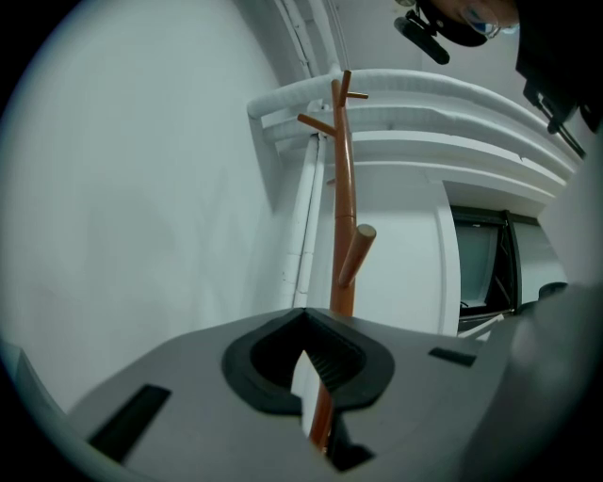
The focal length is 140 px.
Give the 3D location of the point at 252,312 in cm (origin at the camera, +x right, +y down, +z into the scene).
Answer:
(-27.8, 39.4, 73.1)

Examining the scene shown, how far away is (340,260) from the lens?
6.85 inches

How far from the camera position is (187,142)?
0.351 meters

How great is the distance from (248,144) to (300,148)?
38.6 centimetres

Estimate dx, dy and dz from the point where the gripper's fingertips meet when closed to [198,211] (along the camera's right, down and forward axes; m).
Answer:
(-0.390, -0.169, 0.338)

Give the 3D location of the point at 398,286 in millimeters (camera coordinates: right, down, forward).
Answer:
(456, 210, 585)

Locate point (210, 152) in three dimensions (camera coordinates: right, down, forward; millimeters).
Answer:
(-366, -363, 452)

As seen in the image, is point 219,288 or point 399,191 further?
point 399,191

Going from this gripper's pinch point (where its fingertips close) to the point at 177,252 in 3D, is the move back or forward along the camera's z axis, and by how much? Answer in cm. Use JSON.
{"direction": "forward", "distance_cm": 26.9}

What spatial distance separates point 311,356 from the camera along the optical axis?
9.4 centimetres

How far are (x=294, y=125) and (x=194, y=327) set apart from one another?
1082 millimetres

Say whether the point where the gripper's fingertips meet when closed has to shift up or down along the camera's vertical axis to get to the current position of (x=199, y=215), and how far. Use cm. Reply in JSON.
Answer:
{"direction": "up", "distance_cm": 15.6}

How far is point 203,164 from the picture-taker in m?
0.435

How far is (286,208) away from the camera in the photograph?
88.7cm

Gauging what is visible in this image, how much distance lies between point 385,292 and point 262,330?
0.699m

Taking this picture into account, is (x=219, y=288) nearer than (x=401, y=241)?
Yes

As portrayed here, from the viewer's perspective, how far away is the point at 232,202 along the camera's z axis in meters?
0.599

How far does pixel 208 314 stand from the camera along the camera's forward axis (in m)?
0.487

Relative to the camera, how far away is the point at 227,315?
58.0 cm

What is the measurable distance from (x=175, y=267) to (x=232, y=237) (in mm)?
279

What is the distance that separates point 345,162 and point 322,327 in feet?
0.719

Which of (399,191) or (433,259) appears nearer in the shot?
(433,259)

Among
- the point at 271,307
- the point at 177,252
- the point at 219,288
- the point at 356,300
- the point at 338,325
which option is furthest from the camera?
the point at 271,307

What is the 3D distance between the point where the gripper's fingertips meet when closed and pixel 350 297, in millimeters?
78

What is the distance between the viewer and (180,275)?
1.271 ft

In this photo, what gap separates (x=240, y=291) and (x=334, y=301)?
0.633 meters

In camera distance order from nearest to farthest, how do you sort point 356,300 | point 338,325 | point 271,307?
1. point 338,325
2. point 356,300
3. point 271,307
